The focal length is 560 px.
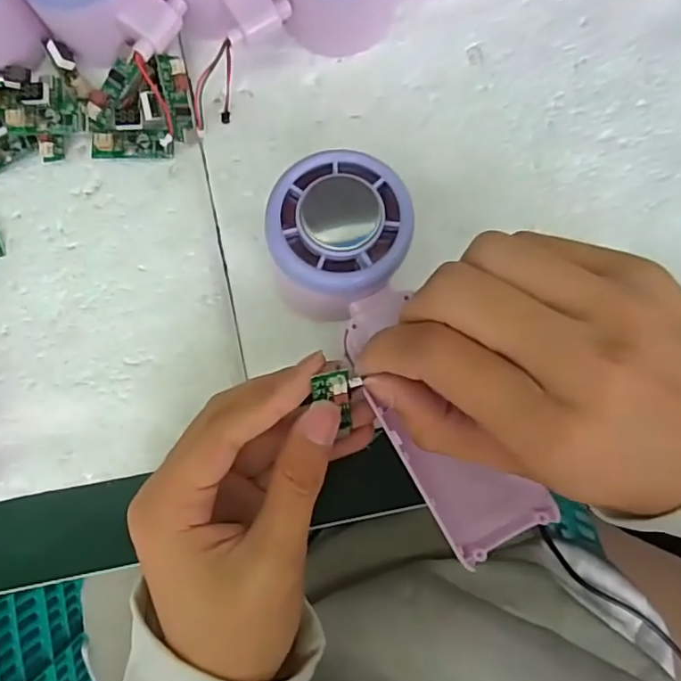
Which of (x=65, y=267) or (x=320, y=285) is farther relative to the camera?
(x=65, y=267)

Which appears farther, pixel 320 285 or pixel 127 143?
pixel 127 143

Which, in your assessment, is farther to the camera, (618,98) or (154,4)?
(618,98)

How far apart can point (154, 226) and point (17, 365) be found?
0.312ft

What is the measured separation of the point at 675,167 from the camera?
0.28 meters

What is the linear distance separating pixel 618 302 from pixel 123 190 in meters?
0.21

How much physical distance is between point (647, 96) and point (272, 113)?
0.17 m

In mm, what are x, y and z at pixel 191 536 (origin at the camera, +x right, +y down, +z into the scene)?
(-56, 73, 201)

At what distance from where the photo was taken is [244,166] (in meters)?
0.27

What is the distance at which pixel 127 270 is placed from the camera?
26.0 centimetres

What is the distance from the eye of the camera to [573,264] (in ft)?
0.60

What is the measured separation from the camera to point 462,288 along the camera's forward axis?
0.592 ft

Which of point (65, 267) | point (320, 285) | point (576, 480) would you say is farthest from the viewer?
point (65, 267)

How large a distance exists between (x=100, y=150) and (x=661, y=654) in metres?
0.46

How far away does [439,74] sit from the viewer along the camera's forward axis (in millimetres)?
278

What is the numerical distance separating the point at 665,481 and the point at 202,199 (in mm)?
217

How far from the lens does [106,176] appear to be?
0.26m

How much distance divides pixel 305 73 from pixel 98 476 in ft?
0.72

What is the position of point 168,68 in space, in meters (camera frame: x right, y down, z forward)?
(-0.081, -0.127, 0.253)

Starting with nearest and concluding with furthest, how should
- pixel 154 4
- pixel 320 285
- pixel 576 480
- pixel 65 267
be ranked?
1. pixel 576 480
2. pixel 320 285
3. pixel 154 4
4. pixel 65 267

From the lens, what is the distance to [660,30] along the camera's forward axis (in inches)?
11.20

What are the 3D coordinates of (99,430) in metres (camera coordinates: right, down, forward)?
(-0.116, 0.043, 0.253)

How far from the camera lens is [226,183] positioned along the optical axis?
0.882 feet
